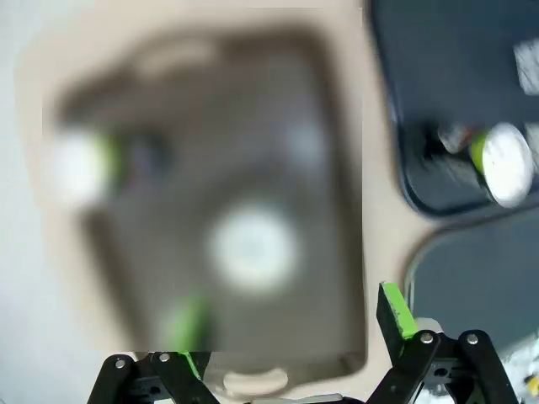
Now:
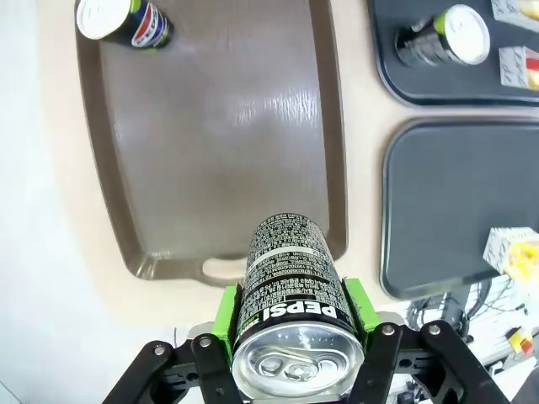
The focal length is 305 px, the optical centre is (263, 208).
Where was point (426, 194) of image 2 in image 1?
[447, 297]
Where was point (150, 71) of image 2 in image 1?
[151, 208]
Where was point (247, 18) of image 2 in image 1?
[254, 143]
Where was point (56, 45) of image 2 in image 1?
[45, 168]
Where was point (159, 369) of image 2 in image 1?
on the gripper
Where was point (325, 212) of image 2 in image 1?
[344, 331]
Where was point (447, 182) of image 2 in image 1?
[469, 282]
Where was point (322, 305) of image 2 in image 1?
out of view
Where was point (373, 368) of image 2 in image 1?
on the gripper
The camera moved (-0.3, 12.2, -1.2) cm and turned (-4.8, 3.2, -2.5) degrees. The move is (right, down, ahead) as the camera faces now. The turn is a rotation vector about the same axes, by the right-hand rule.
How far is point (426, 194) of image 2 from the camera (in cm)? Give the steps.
Same point in image 1: (447, 297)
Lens distortion: too large to triangulate
Depth ≈ 38.6 cm
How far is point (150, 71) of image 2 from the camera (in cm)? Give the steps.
Same point in image 1: (151, 208)
Lens distortion: too large to triangulate
Depth ≈ 30.1 cm
